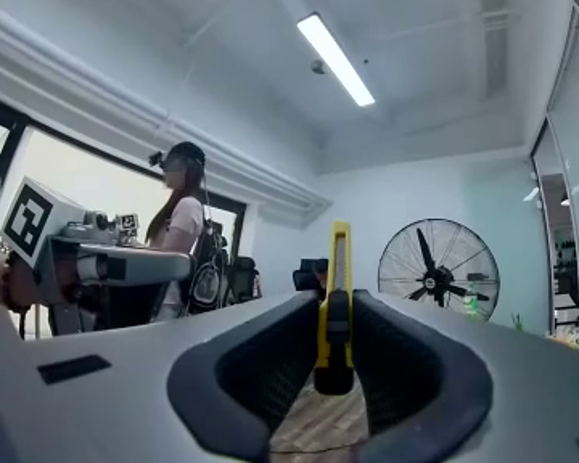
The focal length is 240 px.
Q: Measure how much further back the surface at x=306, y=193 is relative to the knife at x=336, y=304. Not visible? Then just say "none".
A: 3.24 meters
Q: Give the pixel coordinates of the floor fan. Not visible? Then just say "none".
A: x=438, y=267
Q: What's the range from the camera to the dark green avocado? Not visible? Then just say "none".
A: none
